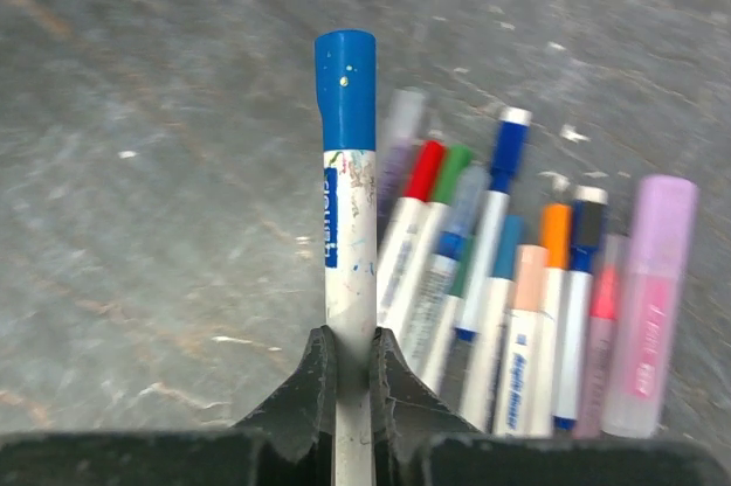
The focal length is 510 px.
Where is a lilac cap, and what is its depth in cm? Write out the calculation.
Pixel: (666, 193)
Edges: (654, 274), (671, 176)
Size in the image = sqrt((671 - 654)^2 + (274 - 176)^2) = 99 px
Actual size: about 4.4 cm
Depth = focal length * actual size / size in the image = 510 * 4.4 / 99 = 22.7 cm
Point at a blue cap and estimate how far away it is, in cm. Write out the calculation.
Pixel: (342, 47)
Edges: (316, 89), (374, 89)
Size in the image = 374 - 316 = 58 px
Actual size: about 1.5 cm
Depth = focal length * actual size / size in the image = 510 * 1.5 / 58 = 13.2 cm
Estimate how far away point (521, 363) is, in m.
0.225
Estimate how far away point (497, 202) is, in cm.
23.5
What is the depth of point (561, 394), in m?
0.224
